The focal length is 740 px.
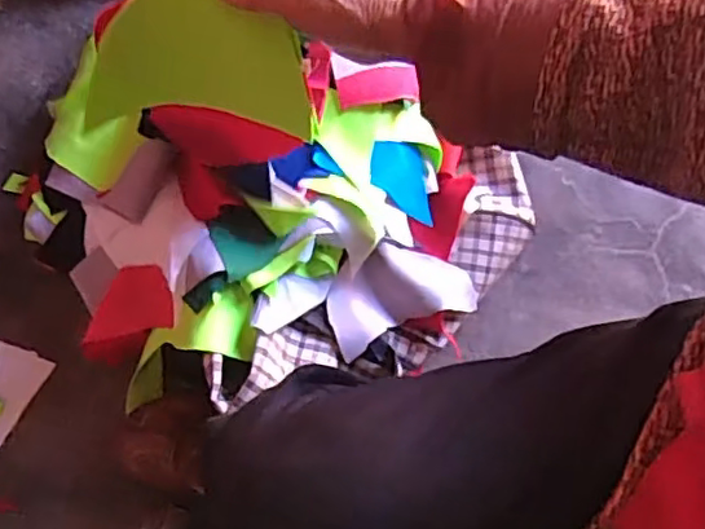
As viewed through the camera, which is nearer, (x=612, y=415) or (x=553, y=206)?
(x=612, y=415)

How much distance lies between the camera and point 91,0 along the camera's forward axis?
2.750 ft

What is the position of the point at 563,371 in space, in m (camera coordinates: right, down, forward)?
(0.098, 0.051, 0.364)

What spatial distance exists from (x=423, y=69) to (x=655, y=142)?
132 millimetres

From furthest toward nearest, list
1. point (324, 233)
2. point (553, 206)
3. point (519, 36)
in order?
point (553, 206)
point (324, 233)
point (519, 36)

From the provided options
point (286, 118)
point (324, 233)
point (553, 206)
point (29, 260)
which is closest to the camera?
point (286, 118)

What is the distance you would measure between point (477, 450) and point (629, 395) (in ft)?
0.265

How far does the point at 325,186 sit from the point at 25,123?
36.6 centimetres

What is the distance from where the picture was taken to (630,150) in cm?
43.5

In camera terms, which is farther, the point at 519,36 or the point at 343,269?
the point at 343,269

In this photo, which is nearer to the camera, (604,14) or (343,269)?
(604,14)

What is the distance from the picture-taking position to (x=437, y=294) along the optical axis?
0.729 metres

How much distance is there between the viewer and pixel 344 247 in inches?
27.31

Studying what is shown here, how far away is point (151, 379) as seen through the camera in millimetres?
724

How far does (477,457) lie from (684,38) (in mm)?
222

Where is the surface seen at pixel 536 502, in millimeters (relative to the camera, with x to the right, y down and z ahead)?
(80, 105, 336)

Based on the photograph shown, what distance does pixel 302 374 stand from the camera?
41.1cm

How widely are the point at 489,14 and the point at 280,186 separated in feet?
0.962

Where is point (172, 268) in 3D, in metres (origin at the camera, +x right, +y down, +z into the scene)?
(-0.165, 0.004, 0.663)

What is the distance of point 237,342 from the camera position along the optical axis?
66.0 centimetres

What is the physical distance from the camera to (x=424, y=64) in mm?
437

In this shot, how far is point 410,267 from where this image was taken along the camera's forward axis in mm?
720

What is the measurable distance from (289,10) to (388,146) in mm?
294
